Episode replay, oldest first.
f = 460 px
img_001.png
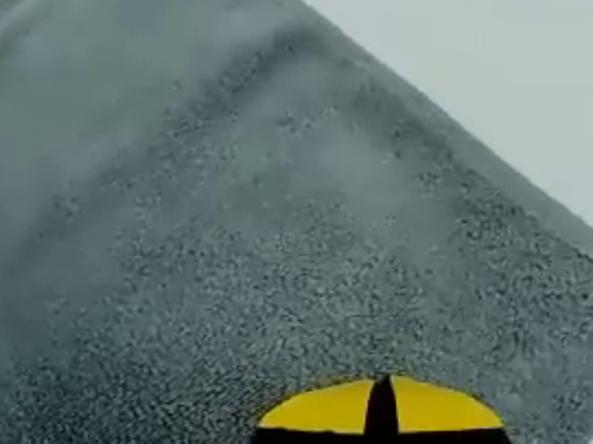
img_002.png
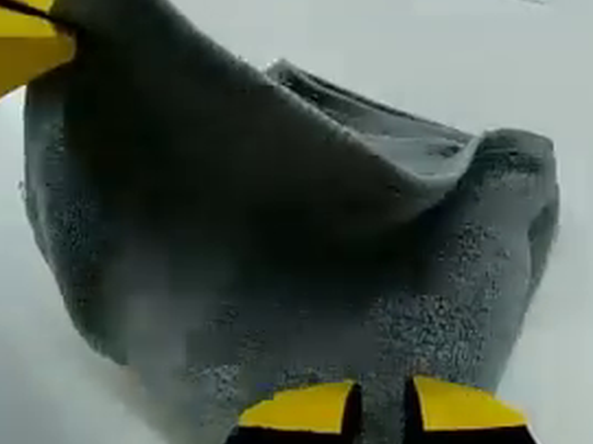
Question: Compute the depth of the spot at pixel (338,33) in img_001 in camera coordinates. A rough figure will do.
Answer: 0.17 m from the camera.

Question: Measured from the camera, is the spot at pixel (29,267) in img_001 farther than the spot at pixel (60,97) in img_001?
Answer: No.

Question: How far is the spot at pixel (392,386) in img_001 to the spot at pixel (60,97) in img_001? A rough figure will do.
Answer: Close to 0.16 m.

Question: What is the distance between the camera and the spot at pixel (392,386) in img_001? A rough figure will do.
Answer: 0.10 m.

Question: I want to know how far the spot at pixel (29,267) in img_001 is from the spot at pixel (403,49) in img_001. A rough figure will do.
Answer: Somewhere around 0.16 m.

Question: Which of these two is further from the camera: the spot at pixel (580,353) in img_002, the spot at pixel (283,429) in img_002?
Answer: The spot at pixel (580,353) in img_002, it's more distant.

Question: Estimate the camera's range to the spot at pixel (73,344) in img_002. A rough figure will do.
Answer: 0.23 m or so.

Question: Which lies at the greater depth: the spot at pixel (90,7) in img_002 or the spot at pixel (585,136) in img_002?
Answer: The spot at pixel (585,136) in img_002.

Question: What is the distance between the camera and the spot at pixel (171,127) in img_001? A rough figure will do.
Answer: 0.16 m, roughly.

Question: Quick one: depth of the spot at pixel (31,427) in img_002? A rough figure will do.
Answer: That's 0.20 m.

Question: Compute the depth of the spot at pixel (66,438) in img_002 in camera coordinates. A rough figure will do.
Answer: Around 0.20 m.

